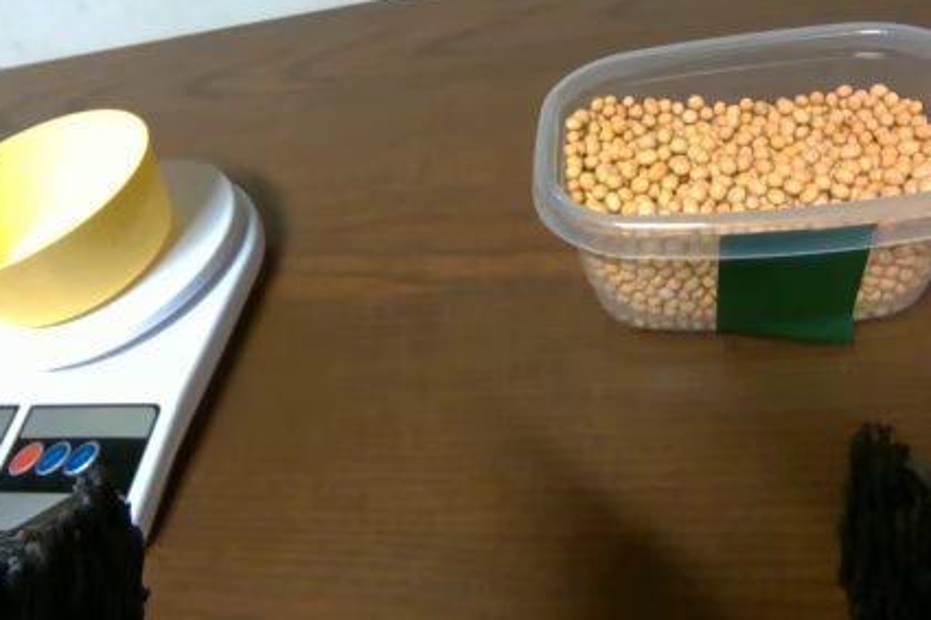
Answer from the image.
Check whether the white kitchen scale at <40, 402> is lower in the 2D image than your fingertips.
no
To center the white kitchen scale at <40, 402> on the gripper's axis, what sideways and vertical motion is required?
0.187 metres left and 0.107 metres down
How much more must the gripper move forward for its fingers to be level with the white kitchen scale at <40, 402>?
0.183 metres
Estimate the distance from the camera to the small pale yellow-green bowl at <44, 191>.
0.361 metres
